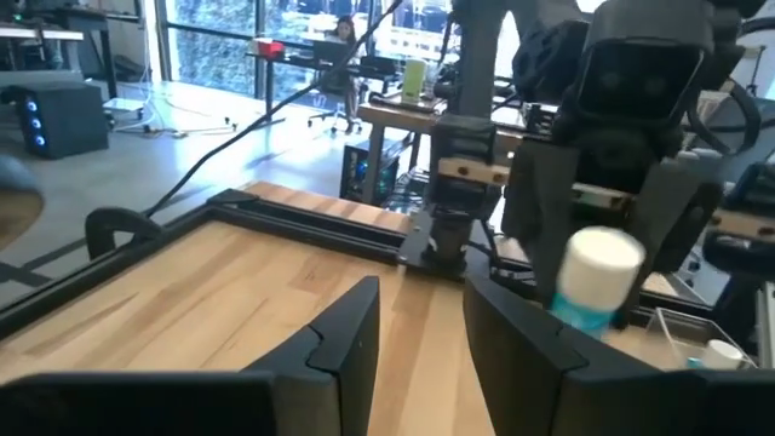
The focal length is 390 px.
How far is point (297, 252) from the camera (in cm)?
56.2
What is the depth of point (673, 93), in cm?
17.8
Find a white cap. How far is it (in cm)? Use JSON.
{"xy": [603, 252], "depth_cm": 13.4}
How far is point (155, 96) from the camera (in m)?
4.54
